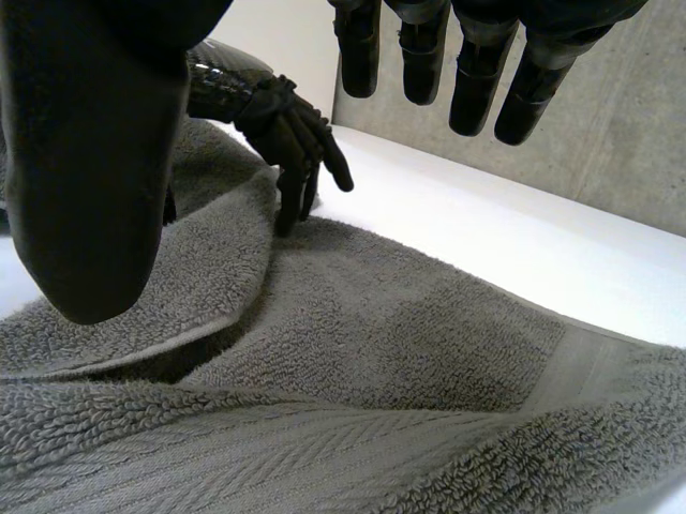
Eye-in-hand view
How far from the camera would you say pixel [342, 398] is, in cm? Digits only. 19.1
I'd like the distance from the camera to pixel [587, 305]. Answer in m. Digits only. 0.318
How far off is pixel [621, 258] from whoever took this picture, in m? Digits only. 0.429
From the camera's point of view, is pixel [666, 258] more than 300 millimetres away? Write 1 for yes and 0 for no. 1
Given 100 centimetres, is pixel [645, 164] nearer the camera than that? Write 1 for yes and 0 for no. 1
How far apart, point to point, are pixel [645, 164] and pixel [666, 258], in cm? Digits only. 16.9
